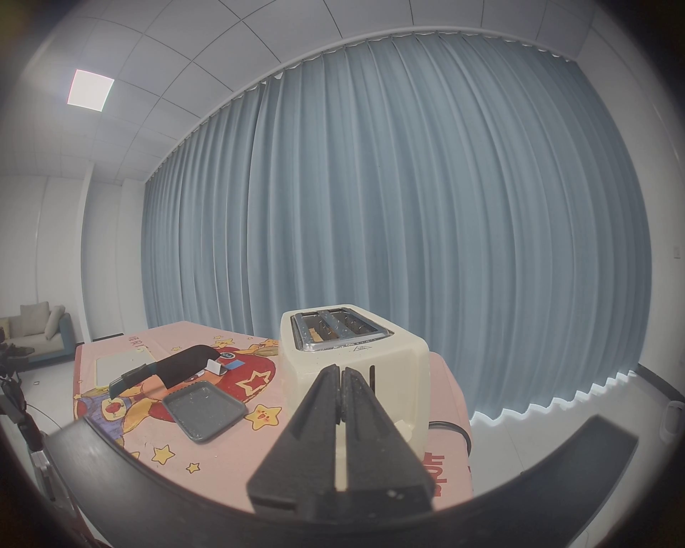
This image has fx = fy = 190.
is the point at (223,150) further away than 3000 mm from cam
Nope.
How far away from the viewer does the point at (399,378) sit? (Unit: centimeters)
13.0 cm.
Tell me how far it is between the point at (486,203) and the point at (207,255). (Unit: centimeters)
208.1 cm.
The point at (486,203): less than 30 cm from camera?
Nope.
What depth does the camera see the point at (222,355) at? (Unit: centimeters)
45.7 cm.
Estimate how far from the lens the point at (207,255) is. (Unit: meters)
1.432 m.
